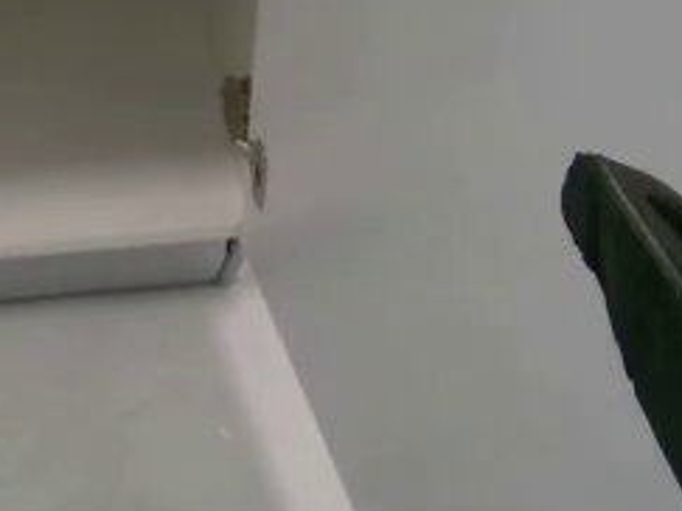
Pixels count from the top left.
depth reading for the spot at pixel (116, 144) (m) ... 0.752
range to the spot at pixel (68, 18) (m) ... 0.822
depth to the spot at pixel (279, 94) (m) ... 0.580
